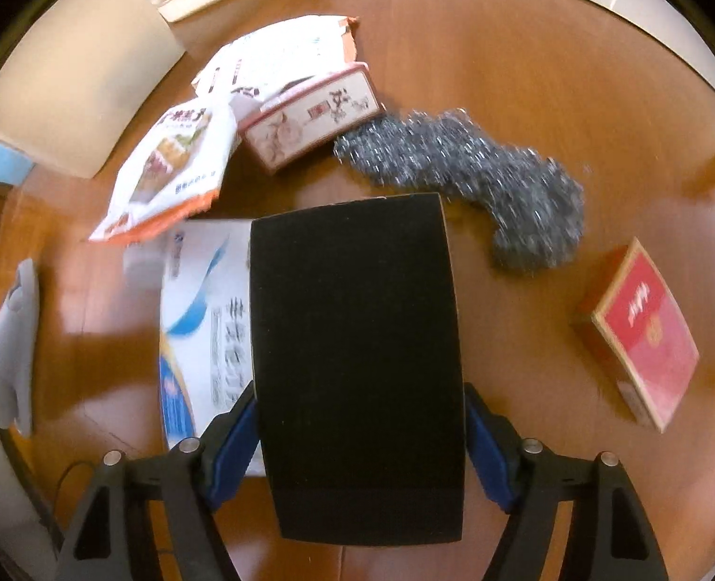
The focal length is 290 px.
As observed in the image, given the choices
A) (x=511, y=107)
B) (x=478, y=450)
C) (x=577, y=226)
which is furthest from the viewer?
(x=511, y=107)

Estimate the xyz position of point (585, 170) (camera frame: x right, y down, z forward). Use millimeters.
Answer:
(132, -74, 120)

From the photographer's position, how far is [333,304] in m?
0.097

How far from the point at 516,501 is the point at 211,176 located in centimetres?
15.7

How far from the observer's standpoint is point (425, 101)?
0.143 meters

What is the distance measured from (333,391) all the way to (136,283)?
6.27 inches

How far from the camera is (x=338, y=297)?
0.319ft

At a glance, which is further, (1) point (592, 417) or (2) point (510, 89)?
(2) point (510, 89)

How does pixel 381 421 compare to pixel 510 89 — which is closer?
pixel 381 421

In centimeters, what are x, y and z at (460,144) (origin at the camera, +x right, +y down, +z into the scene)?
(4.7, -6.9, 11.7)

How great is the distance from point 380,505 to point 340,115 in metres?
0.179

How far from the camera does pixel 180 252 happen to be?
137 millimetres

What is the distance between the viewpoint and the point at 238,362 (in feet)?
0.423

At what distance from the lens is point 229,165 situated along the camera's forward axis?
160 millimetres

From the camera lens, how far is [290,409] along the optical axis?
0.309 ft

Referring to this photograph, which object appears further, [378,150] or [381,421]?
[378,150]

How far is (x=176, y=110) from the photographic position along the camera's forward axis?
0.470ft

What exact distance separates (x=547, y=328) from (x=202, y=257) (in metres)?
0.174

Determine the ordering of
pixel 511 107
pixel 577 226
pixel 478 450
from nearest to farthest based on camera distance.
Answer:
pixel 478 450 → pixel 577 226 → pixel 511 107

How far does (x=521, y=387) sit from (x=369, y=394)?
2.81 inches

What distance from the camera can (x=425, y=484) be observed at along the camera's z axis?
0.080 metres

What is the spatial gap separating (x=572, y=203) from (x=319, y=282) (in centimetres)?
12.3

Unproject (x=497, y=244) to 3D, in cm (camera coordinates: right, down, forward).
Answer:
(6.0, -2.1, 11.3)
